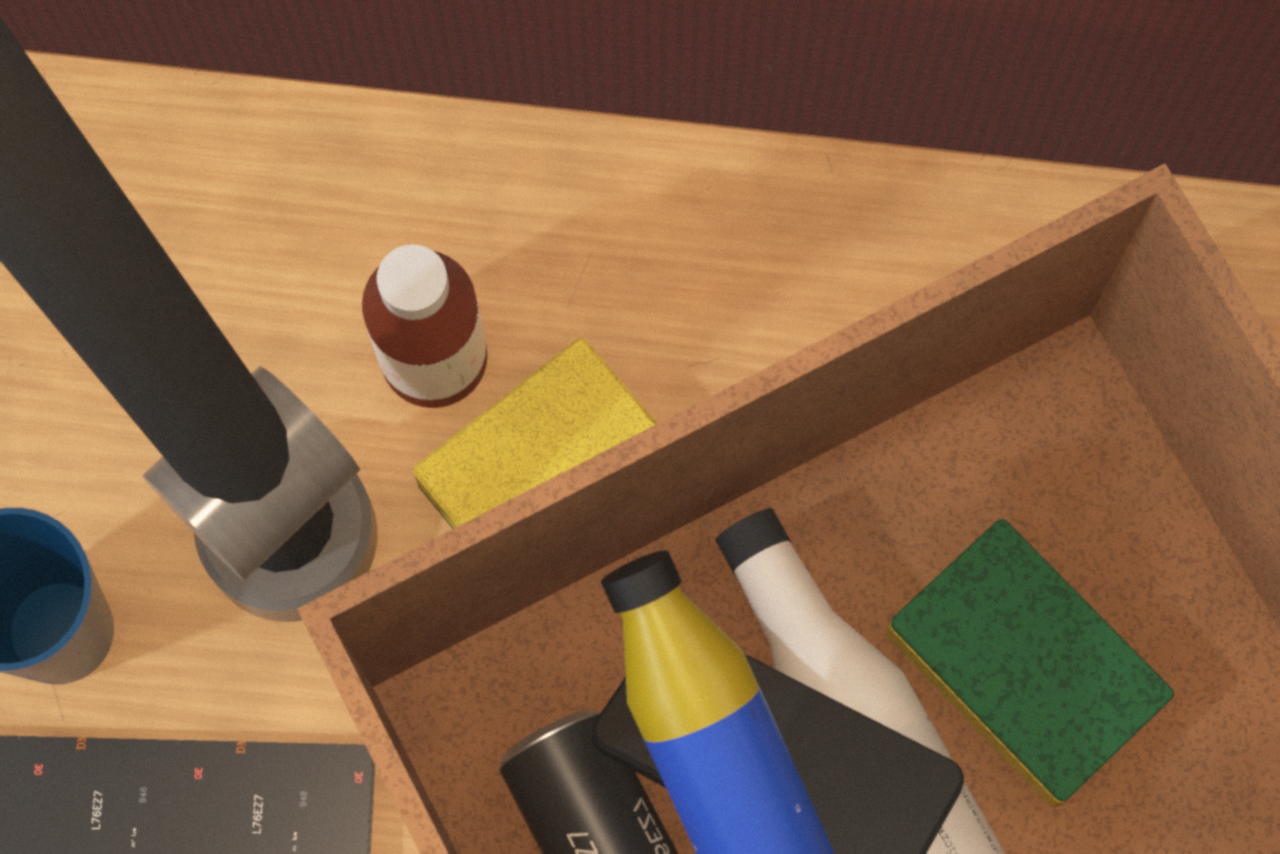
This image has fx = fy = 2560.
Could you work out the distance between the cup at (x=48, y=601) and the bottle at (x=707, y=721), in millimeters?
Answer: 350 mm
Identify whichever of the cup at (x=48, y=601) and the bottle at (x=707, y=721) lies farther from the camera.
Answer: The cup
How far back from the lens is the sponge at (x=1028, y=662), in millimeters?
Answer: 1145 mm
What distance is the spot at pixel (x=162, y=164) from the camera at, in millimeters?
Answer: 1242 mm
